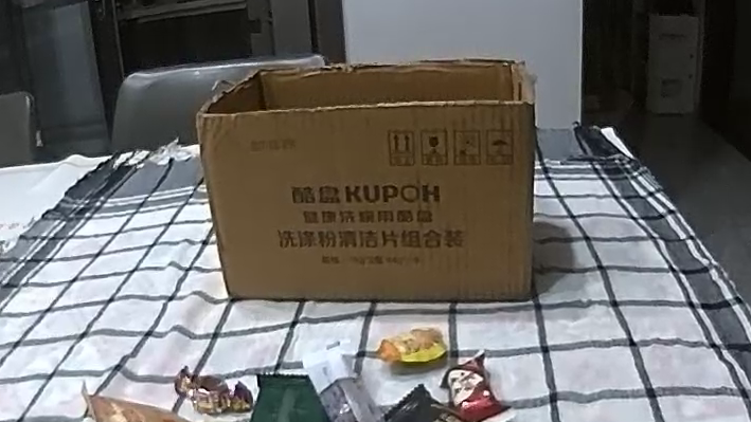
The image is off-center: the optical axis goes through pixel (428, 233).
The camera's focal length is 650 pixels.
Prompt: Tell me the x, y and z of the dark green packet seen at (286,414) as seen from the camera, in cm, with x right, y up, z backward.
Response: -8.9, -9.2, -35.8

